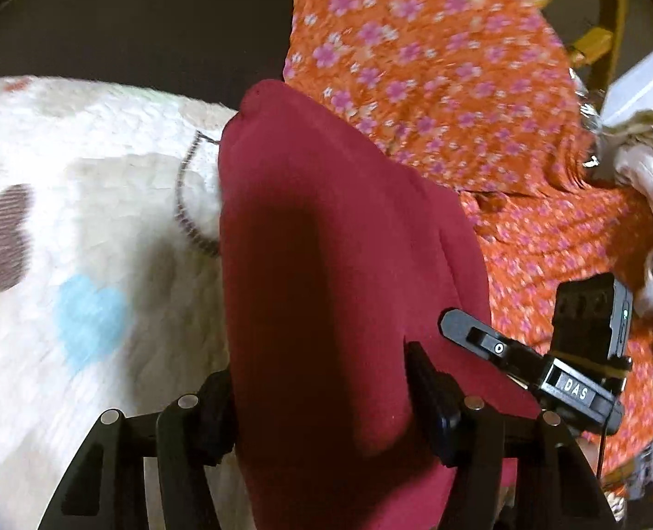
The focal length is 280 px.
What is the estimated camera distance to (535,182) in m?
0.48

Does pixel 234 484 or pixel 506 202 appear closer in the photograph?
pixel 234 484

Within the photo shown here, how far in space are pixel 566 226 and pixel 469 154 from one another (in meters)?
0.30

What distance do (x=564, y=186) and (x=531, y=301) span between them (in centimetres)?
29.6

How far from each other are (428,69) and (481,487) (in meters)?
0.41

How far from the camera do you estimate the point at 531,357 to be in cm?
12.2

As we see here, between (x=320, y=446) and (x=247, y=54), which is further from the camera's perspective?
(x=247, y=54)

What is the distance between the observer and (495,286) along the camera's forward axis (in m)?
0.46

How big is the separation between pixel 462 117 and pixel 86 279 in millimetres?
498

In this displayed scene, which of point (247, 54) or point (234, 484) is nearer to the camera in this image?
point (234, 484)

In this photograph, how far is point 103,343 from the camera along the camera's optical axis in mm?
122

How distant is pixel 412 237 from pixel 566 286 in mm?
181

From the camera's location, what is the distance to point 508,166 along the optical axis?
0.46 meters

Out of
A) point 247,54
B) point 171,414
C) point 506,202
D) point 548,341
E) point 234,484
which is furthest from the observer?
point 506,202

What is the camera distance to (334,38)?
0.25m

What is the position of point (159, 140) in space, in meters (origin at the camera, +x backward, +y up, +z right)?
(-0.198, 0.110, -0.144)

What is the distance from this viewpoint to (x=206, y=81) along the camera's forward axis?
0.26m

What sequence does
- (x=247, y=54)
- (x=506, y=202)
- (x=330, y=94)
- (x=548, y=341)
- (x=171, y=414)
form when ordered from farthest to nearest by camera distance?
(x=506, y=202)
(x=548, y=341)
(x=330, y=94)
(x=247, y=54)
(x=171, y=414)

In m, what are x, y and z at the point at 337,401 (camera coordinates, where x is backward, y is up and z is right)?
(-0.084, -0.044, 0.003)

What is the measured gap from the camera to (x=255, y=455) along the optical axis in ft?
0.26

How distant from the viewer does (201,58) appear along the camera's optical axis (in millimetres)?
231

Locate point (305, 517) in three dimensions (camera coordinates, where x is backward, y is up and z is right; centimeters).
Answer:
(-6.8, -8.6, -0.7)

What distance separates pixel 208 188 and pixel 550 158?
625 mm
